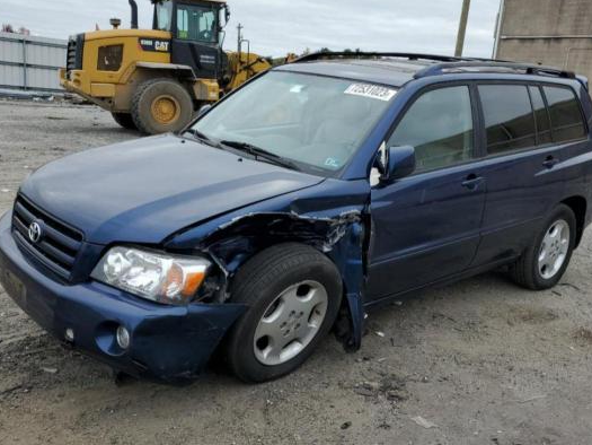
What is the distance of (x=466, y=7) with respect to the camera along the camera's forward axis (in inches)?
663

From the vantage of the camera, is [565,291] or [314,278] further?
[565,291]

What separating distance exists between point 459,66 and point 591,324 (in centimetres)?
213

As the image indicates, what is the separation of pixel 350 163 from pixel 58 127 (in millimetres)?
12134

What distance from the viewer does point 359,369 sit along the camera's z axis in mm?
3461

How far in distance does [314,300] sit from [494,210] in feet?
5.48

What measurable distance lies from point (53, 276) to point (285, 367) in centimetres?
127

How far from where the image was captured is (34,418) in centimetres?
280

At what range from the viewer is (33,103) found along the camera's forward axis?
20.0 m

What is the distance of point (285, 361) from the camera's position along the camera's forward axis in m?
3.21

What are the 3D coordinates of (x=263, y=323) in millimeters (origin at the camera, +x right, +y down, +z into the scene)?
(-162, 502, 2985)

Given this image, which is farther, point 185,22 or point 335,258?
point 185,22

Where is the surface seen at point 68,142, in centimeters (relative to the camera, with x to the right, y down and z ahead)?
(-428, -149, 1129)

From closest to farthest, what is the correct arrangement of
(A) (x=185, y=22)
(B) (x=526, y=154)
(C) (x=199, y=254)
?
(C) (x=199, y=254)
(B) (x=526, y=154)
(A) (x=185, y=22)

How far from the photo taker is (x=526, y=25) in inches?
669

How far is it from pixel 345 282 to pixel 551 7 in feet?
52.5

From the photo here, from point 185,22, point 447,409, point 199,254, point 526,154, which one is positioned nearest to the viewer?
point 199,254

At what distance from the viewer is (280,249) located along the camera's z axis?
2.97m

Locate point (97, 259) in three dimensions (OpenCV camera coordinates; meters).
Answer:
(-0.88, 0.16, 2.66)

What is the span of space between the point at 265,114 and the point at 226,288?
5.30 feet

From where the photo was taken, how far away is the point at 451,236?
3.86 meters

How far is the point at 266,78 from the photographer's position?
14.5 ft

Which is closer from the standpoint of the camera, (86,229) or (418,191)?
(86,229)
